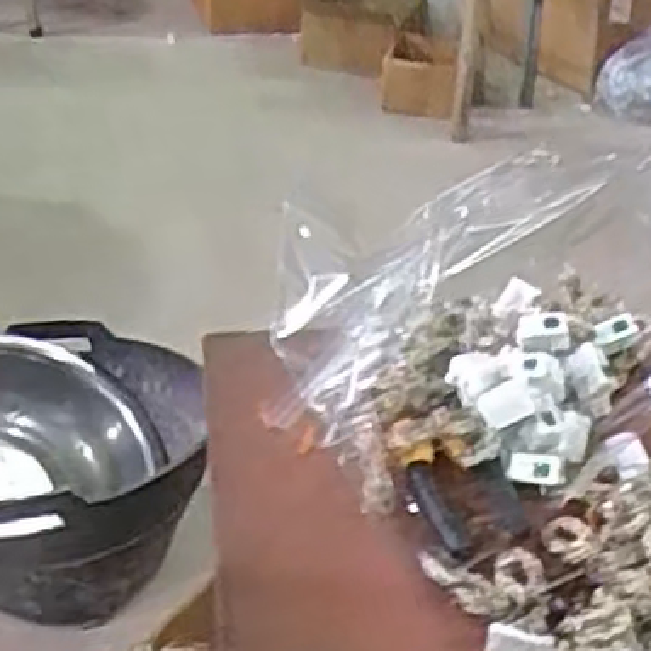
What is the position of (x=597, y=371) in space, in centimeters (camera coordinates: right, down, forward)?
(14.7, 2.5, 60.4)

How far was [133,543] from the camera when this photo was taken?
1.36 m

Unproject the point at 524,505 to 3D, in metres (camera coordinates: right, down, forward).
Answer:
(0.097, 0.088, 0.548)

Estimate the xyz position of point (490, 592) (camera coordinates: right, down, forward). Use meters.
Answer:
(0.073, 0.117, 0.497)

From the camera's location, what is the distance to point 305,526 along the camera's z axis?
551mm

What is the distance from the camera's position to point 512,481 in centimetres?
55.7

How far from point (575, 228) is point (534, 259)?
0.04m

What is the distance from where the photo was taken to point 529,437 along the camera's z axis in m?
0.56

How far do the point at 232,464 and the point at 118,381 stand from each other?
105.1 cm

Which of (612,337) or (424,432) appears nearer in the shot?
(424,432)

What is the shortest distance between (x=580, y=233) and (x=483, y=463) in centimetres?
20.4

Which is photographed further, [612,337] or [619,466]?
[612,337]

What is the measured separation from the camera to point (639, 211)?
0.69 m

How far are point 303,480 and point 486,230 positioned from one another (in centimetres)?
18.1

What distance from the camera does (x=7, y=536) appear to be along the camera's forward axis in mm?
1318

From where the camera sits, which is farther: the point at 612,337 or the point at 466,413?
the point at 612,337

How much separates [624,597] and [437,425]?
149 millimetres

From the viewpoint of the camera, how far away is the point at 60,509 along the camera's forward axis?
1.28 m

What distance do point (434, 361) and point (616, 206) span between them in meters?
0.16

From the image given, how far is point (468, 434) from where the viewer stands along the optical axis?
56.4 centimetres

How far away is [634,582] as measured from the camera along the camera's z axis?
45.1cm
